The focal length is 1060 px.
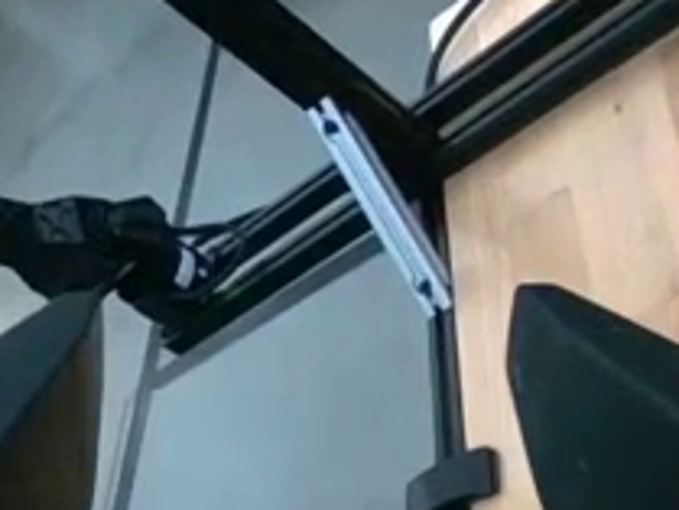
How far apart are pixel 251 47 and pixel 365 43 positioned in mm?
2200

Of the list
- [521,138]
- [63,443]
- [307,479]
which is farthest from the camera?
[307,479]

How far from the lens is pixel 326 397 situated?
2.16m

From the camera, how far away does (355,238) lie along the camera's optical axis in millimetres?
773

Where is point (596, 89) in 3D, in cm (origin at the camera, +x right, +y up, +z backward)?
(15.5, 10.4, -66.7)

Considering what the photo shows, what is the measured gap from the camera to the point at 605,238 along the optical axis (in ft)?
1.95

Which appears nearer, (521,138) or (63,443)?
(63,443)

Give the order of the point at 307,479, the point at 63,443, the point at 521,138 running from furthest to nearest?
the point at 307,479 > the point at 521,138 > the point at 63,443

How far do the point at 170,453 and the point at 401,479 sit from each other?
790 mm

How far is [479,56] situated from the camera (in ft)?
2.40

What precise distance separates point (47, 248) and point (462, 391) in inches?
13.79

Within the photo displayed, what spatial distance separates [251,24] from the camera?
639mm

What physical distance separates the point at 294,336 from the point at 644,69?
1.79 metres

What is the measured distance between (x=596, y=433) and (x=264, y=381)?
7.520 ft

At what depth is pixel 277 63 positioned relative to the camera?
2.156 feet

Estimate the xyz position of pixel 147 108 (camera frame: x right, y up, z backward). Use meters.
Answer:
(-0.695, 0.524, -3.685)

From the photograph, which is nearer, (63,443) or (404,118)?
(63,443)

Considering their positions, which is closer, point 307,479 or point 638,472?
point 638,472

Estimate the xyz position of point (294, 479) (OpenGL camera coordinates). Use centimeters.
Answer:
(-9.9, -43.0, -209.3)

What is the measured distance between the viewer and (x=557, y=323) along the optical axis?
9.9 cm

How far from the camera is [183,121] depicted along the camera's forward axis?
11.037ft

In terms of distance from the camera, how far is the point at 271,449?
2.20 metres

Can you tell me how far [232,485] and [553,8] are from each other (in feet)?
5.56
